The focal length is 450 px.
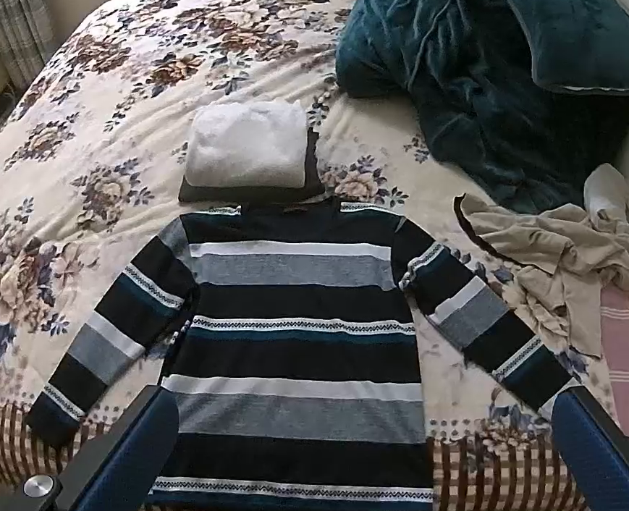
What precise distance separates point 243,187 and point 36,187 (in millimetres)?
564

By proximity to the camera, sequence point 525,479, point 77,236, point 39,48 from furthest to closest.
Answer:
point 39,48
point 77,236
point 525,479

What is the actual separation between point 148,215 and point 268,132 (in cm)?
30.8

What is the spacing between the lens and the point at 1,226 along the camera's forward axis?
897mm

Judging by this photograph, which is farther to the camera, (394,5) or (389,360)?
(394,5)

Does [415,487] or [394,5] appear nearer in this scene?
[415,487]

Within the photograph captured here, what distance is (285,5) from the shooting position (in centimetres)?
136.5

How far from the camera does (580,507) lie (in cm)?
58.4

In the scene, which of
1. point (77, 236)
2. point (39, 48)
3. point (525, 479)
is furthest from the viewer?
point (39, 48)

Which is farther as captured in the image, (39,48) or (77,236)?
(39,48)

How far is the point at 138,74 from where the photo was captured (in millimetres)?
1192

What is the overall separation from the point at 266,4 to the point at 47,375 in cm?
131.7

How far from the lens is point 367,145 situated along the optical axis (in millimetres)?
1005

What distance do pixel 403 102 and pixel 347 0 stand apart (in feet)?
1.958

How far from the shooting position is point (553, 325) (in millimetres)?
746

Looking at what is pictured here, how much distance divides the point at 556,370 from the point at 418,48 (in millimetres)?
773

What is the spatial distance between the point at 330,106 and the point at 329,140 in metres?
0.126

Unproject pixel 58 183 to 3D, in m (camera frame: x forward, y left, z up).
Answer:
(0.960, 0.633, 0.175)

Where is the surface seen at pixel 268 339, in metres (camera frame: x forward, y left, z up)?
(0.737, 0.078, -0.140)

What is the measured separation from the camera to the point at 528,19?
831 mm

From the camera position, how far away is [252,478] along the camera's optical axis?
60.5cm

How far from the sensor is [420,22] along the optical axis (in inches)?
38.90

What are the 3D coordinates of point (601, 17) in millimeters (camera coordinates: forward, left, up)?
(769, -648, 563)
